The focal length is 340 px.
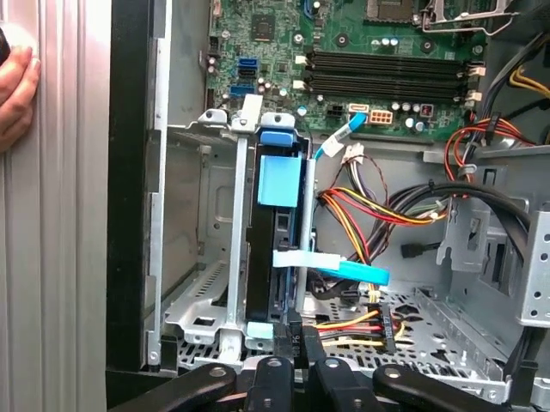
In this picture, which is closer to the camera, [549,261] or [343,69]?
[549,261]

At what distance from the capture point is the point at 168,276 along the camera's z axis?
237mm

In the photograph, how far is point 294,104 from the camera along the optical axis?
0.311 metres

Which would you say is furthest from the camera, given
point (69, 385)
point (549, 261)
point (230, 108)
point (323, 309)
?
point (69, 385)

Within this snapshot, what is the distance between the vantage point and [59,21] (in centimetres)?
33.3

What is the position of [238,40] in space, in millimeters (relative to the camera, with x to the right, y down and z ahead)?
(-33, -155, 308)

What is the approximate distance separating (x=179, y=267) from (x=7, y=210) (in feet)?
0.771

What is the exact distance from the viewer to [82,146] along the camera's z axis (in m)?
0.348

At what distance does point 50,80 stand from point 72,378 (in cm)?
32.5

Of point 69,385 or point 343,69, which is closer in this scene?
point 343,69

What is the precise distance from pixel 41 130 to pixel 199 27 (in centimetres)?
20.0

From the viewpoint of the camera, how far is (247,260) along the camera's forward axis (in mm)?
193

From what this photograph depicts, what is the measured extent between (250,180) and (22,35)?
31.7cm

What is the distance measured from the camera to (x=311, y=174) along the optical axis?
0.619 ft

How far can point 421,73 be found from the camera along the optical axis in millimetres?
297

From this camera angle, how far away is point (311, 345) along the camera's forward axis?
13.1cm

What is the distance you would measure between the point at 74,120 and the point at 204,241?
0.182 meters

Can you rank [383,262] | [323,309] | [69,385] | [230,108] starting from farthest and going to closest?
[69,385] → [383,262] → [230,108] → [323,309]

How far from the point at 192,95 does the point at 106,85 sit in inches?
4.54

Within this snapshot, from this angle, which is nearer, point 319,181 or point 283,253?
point 283,253

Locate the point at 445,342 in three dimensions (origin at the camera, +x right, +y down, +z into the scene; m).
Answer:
(0.120, 0.093, 0.237)

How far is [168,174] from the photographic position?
0.247m

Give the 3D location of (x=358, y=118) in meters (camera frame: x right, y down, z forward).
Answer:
(0.066, -0.073, 0.265)
